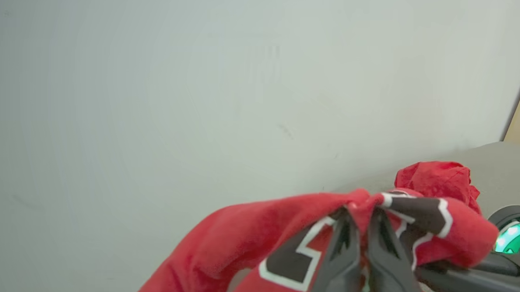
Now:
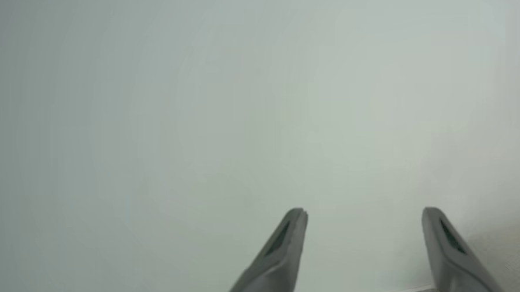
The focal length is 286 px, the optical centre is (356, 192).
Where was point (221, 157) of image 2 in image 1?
out of view
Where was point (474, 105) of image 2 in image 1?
[304, 68]
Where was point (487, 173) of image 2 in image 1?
[331, 139]
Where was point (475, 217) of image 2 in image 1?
[328, 183]
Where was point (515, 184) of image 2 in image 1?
[360, 147]
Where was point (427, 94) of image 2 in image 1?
[247, 56]
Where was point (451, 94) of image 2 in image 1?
[275, 56]
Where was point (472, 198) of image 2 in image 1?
[321, 165]
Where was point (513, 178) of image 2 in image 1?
[357, 142]
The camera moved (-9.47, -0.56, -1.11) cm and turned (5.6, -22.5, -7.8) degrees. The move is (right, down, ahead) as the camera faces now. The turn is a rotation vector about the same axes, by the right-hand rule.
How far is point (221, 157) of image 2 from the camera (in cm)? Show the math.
Match in image 1: out of view, so can't triangulate
Depth by eye ≈ 48.1 cm
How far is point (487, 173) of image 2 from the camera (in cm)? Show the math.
Match in image 1: (331, 139)
Lens distortion: small
Corrected for the turn = (331, 139) rotated by (-5.6, 22.5, 7.8) degrees = (451, 171)
Parallax in x = 451 - 487 = -36 px
Pixels from centre = 451 - 356 = 95 px
Depth = (focal length · move right - pixels from centre · move ahead) / parallax = (286 · (-9.47) - 95 · (-1.11)) / (-36) = (-2708.42 - (-105.45)) / (-36) = -2602.97 / (-36) = 72.3 cm
